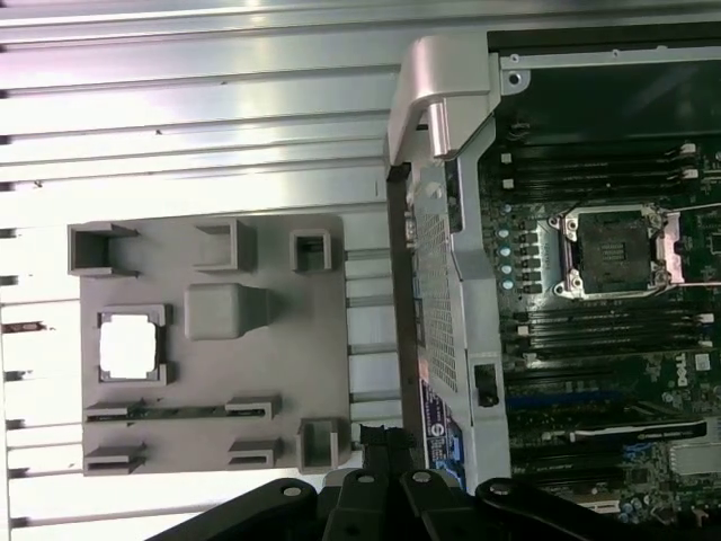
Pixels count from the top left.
Seen from the camera, the socket located at (x=614, y=251) lies at a depth of 360 mm.
Seen from the camera, pixel (x=246, y=404) lies further off than pixel (x=450, y=308) by about 105 mm.
Straight-line distance, pixel (x=450, y=308) to pixel (x=83, y=276): 277 mm.
The photo places pixel (x=304, y=44) at a depth of 385 mm.
The photo places pixel (x=374, y=212) at a depth of 380 mm.
